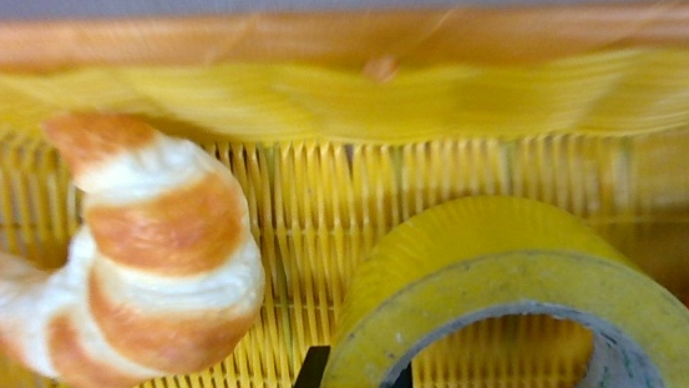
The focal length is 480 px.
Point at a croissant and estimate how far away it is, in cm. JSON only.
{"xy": [155, 295], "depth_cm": 14.0}
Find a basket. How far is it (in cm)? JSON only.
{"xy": [631, 116], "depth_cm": 15.6}
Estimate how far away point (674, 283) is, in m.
0.191
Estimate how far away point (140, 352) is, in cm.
14.5
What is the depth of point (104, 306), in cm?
14.2
